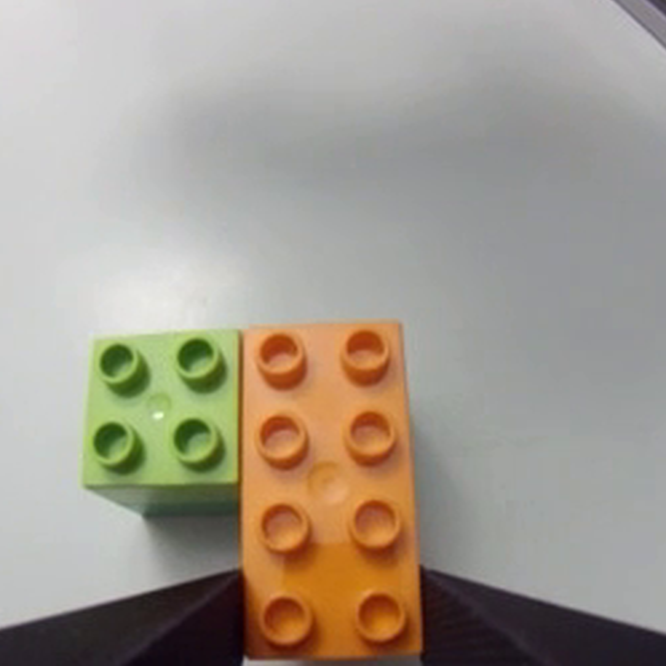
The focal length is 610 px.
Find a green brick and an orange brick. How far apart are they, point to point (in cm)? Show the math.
Green brick: at (161, 439), depth ≈ 11.4 cm
Orange brick: at (330, 458), depth ≈ 11.2 cm
Difference in the image plane ≈ 3.3 cm
Depth difference = 11.4 - 11.2 = 0.2 cm
Straight-line distance = √(difference in the image plane² + depth difference²) = √(3.3² + 0.2²) = 3.3 cm
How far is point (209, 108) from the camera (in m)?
0.200
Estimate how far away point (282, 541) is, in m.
0.108
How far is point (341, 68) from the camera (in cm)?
20.7
